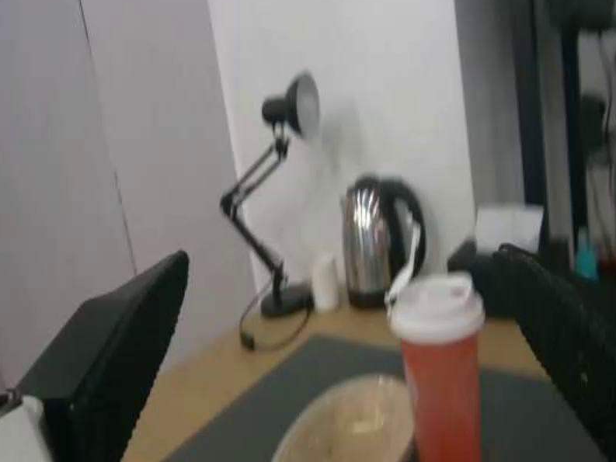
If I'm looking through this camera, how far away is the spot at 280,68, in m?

1.143 metres

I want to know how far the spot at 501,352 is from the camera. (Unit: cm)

65.1 centimetres

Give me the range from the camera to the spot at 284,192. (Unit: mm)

1250 millimetres

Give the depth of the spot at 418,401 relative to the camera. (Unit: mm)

371 millimetres

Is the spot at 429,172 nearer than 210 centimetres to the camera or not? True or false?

true

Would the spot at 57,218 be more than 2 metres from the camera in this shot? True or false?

false

